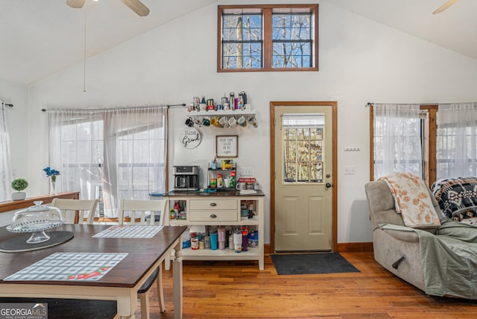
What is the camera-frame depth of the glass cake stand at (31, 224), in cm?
142.3
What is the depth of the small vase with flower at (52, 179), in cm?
283.0
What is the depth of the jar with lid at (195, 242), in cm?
278.3
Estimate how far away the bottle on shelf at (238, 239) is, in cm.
269.3
